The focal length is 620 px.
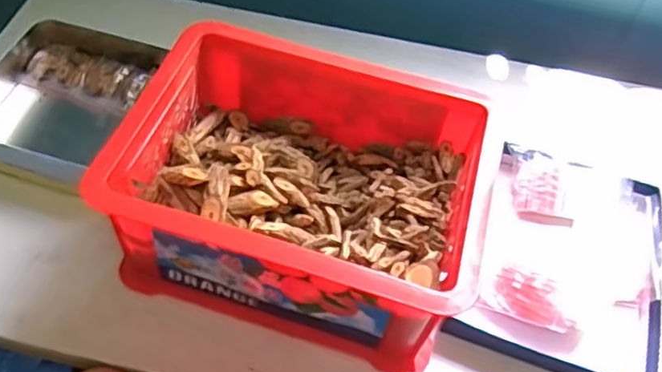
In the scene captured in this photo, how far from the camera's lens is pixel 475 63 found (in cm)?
78.3

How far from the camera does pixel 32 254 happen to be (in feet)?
1.851

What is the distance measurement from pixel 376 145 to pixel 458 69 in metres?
0.231

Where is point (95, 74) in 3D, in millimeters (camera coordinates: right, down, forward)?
(-266, -125, 690)

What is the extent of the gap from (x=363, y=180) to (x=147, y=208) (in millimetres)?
208

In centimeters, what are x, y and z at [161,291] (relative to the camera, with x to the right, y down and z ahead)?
(-15.5, 9.7, 56.1)

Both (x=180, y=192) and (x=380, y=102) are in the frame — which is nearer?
(x=180, y=192)

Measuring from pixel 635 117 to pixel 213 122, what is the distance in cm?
49.8

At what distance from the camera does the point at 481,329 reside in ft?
1.894

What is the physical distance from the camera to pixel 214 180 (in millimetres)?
522

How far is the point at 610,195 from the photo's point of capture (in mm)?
651

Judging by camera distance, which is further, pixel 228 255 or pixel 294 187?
pixel 294 187

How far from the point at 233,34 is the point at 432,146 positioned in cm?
21.3

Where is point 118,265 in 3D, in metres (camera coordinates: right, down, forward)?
(-0.195, 0.073, 0.560)

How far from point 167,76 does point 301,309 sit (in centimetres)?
23.2

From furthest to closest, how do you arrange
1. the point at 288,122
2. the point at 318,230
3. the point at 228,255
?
the point at 288,122
the point at 318,230
the point at 228,255

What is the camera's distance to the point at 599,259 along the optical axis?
2.064ft

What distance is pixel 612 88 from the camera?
0.786m

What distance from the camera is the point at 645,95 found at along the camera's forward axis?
0.779 metres

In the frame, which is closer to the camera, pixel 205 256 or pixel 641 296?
pixel 205 256

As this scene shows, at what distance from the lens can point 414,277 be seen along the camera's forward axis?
0.486 meters

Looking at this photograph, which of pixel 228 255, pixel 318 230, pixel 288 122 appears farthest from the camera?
pixel 288 122

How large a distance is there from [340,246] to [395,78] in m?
0.160
